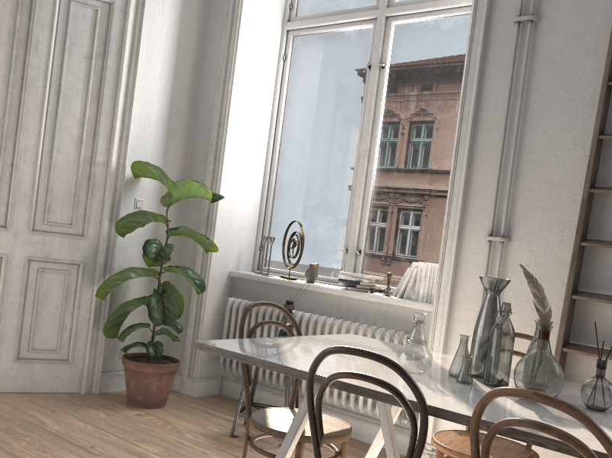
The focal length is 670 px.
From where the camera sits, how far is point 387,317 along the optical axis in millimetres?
4285

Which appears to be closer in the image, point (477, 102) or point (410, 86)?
point (477, 102)

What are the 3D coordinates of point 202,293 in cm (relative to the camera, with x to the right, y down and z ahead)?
(-76, 47, 490)

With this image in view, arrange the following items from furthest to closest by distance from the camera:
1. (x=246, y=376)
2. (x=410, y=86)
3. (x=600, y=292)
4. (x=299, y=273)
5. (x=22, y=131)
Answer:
(x=299, y=273)
(x=410, y=86)
(x=22, y=131)
(x=600, y=292)
(x=246, y=376)

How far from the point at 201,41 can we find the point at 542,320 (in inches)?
145

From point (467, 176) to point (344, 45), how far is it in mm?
1733

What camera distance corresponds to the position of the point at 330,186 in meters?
4.94

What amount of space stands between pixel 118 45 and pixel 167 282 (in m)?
1.64

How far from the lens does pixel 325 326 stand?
171 inches

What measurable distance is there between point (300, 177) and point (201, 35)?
131 centimetres

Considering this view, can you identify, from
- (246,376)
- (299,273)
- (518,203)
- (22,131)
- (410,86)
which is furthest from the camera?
(299,273)

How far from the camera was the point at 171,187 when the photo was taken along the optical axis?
14.6 feet

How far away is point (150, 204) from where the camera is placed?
4.86m

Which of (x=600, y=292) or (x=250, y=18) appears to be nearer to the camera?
(x=600, y=292)

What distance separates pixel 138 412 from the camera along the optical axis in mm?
4253

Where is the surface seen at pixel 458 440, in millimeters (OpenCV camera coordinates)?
(655, 907, 2893)

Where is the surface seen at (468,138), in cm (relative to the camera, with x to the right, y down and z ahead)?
(88, -49, 374)

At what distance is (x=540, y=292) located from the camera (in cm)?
228

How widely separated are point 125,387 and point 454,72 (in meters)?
3.14

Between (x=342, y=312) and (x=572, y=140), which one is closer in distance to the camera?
(x=572, y=140)

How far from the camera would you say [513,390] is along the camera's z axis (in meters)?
1.64

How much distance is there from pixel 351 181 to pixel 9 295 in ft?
7.99

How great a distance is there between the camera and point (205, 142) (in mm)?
5036
